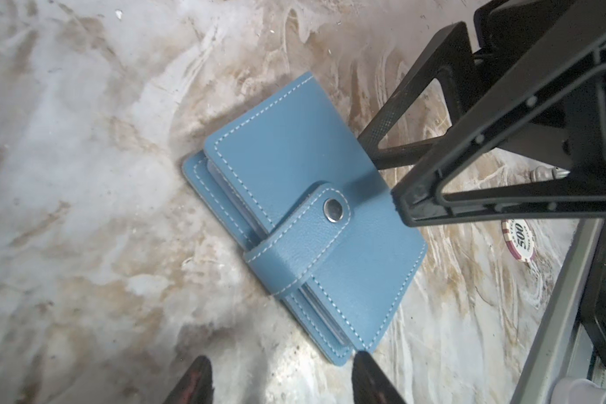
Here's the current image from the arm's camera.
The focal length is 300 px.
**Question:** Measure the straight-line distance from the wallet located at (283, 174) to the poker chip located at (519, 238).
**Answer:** 8.6 in

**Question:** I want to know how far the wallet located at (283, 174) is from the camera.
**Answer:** 4.7 in

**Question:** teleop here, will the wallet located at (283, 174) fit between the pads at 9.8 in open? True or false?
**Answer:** true

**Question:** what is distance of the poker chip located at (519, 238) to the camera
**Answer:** 9.1 in

